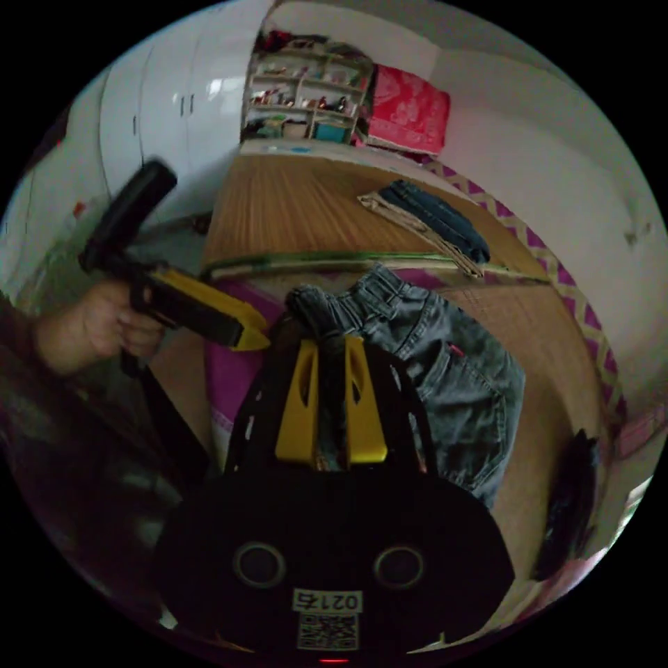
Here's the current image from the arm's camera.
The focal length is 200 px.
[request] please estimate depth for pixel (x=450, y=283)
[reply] 57.8 cm
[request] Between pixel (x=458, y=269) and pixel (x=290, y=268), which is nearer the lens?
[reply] pixel (x=290, y=268)
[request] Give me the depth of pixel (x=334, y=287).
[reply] 48.3 cm
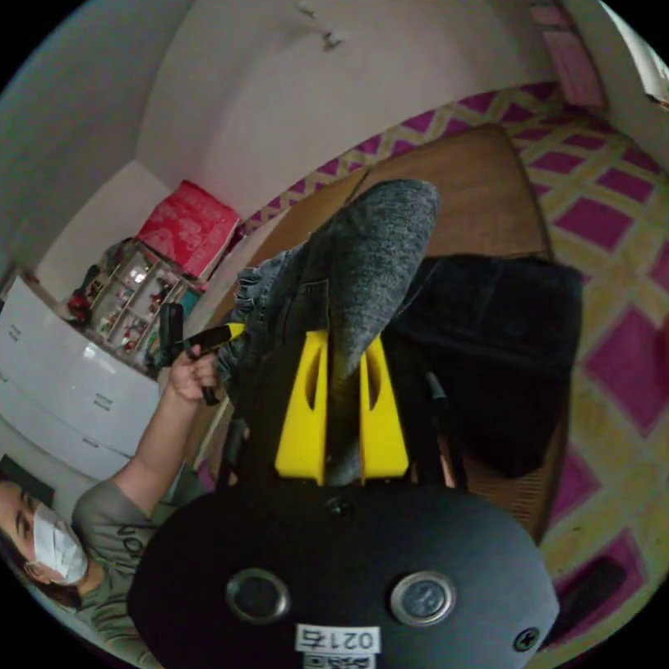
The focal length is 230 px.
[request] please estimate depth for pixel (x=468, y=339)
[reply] 35.2 cm
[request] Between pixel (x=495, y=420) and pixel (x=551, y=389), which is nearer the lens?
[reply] pixel (x=551, y=389)
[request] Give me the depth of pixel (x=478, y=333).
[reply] 34.7 cm
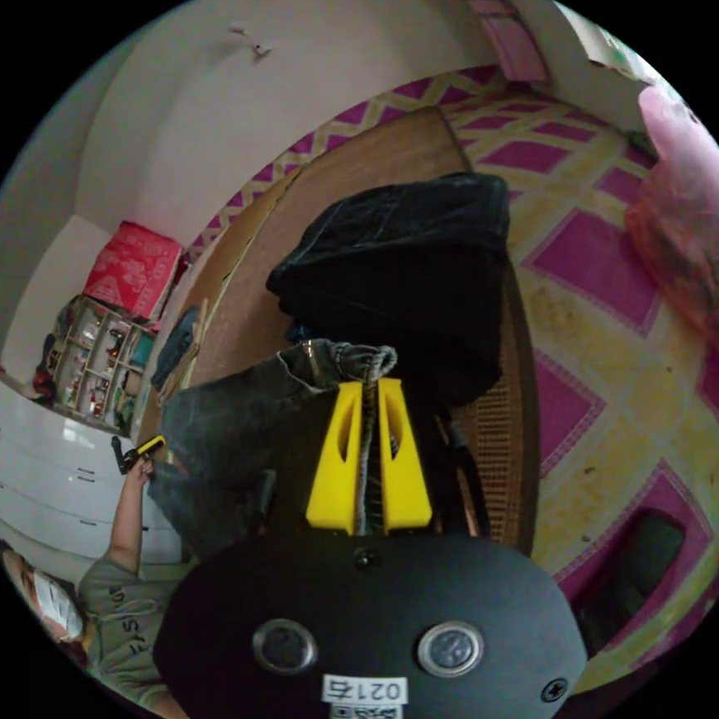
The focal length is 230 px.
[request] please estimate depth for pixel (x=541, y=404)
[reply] 29.9 cm
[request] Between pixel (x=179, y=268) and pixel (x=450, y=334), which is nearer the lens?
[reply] pixel (x=450, y=334)
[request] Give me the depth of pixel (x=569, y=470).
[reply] 23.7 cm
